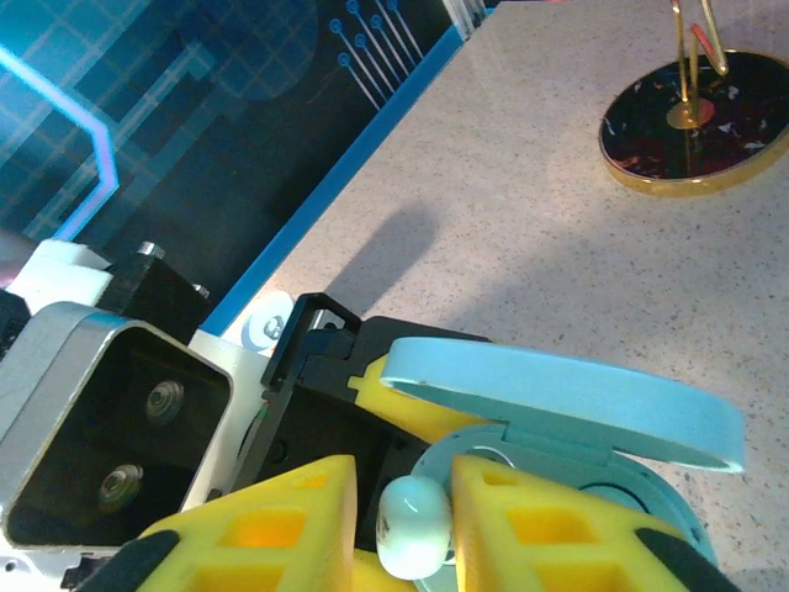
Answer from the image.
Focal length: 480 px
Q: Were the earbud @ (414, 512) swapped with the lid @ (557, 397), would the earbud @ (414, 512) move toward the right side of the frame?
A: Yes
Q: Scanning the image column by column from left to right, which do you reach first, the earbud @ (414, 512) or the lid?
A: The earbud
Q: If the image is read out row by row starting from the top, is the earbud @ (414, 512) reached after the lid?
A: Yes
